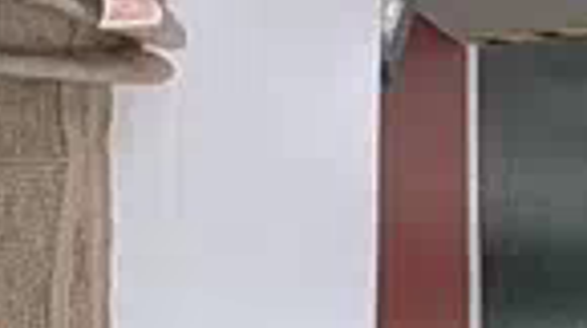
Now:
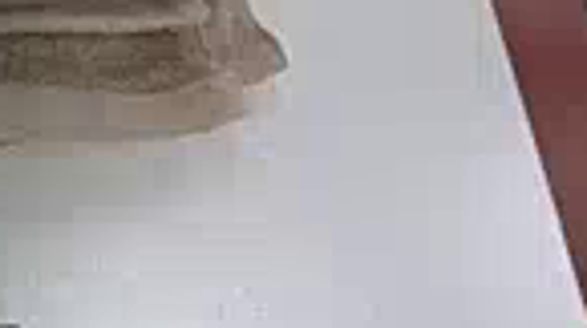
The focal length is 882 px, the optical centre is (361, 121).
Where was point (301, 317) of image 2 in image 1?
out of view
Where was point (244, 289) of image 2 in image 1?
out of view
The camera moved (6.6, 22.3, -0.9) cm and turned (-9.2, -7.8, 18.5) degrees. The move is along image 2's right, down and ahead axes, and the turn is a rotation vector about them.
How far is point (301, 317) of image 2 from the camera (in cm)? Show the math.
In image 1: out of view, so can't triangulate
Depth by eye ≈ 29.5 cm
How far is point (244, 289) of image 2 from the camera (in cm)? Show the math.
In image 1: out of view, so can't triangulate
Depth by eye ≈ 27.9 cm
